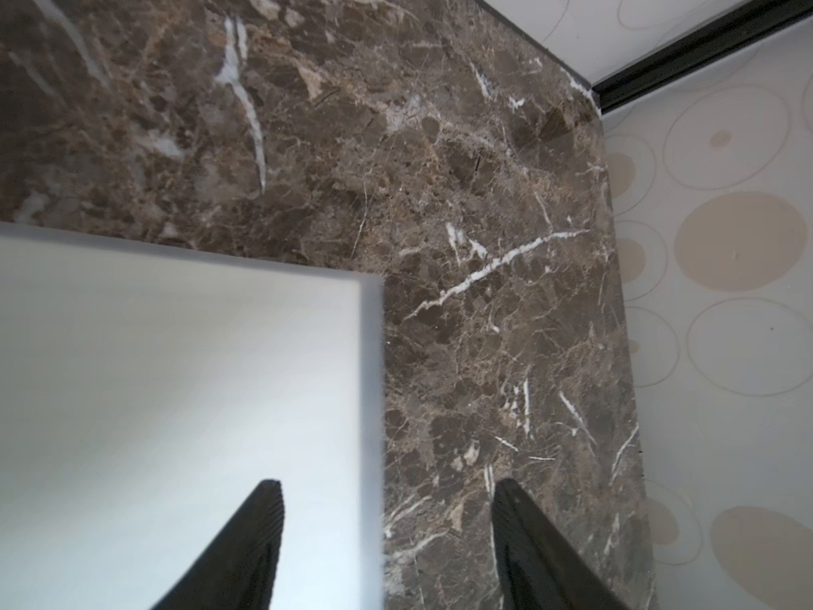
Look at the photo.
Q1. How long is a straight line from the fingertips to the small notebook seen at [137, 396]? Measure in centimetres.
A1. approximately 9.1 cm

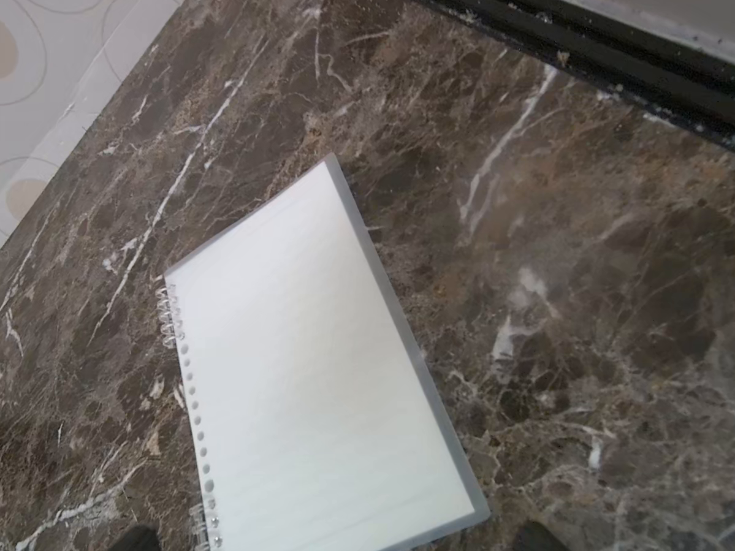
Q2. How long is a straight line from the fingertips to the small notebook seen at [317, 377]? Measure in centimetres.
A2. approximately 14.2 cm

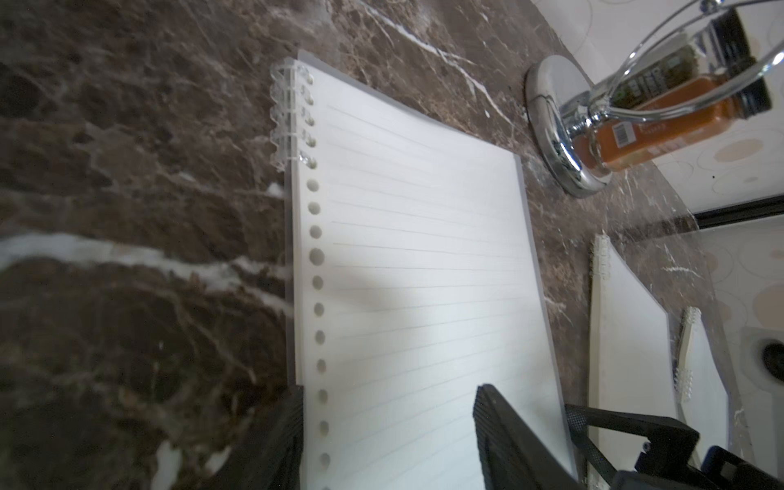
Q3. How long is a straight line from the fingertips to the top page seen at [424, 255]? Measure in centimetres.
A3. approximately 7.6 cm

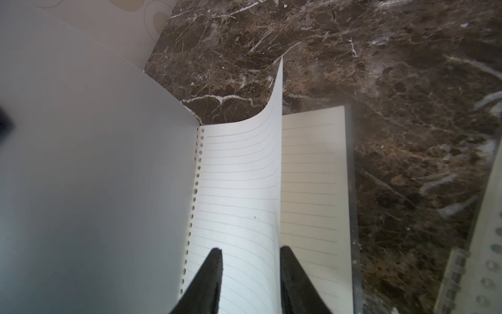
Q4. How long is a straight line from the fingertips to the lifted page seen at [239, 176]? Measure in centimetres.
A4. approximately 12.0 cm

